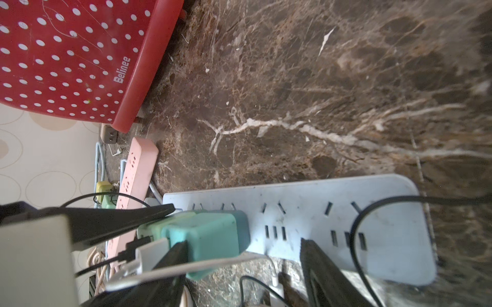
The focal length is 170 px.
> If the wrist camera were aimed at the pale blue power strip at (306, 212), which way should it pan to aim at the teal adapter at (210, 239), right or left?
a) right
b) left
b
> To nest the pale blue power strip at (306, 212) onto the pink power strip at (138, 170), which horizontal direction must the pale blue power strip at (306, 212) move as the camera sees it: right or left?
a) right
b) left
b
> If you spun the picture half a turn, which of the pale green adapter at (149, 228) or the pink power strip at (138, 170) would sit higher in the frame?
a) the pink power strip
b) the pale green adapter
b
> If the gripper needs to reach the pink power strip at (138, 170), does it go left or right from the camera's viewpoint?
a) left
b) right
a
